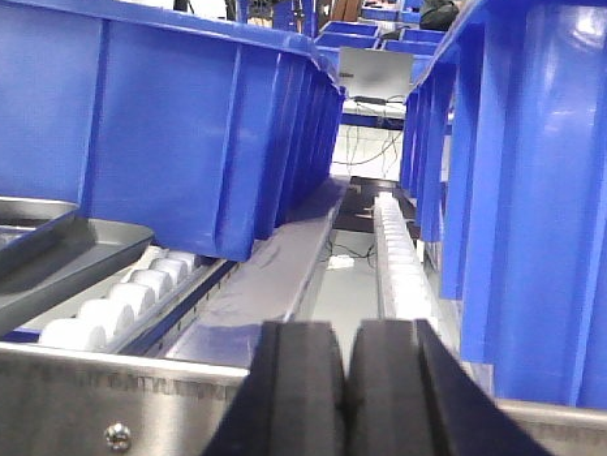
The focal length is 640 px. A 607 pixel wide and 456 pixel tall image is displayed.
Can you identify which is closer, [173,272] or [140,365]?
[140,365]

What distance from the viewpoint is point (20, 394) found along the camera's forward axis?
22.0 centimetres

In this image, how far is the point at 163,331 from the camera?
1.279 feet

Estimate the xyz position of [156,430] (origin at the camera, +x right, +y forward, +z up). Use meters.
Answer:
(-0.047, 0.218, -0.066)

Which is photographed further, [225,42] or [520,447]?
[225,42]

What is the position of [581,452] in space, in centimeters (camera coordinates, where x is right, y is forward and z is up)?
(9.0, 21.2, -7.3)

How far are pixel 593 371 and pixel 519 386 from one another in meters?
0.027

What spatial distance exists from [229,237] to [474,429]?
0.421 metres

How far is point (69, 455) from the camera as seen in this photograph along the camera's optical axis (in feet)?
0.727

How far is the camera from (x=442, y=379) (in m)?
0.091

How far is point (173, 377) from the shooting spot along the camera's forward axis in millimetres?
214

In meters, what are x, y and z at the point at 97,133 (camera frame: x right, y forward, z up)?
(-0.150, 0.477, 0.069)

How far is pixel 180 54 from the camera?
17.95 inches

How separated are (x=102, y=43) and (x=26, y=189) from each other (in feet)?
0.411

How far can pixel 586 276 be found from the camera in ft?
0.734

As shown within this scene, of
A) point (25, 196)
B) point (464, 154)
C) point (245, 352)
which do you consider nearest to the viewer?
point (245, 352)

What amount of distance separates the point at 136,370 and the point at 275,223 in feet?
1.101

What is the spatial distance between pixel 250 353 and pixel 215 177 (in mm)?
241

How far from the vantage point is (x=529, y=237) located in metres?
0.232

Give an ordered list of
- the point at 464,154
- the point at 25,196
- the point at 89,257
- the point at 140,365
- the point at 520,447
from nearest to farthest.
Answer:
the point at 520,447
the point at 140,365
the point at 464,154
the point at 89,257
the point at 25,196

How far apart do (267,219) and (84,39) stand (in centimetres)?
18.8

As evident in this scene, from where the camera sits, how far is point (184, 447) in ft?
0.715

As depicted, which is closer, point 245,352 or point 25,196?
point 245,352
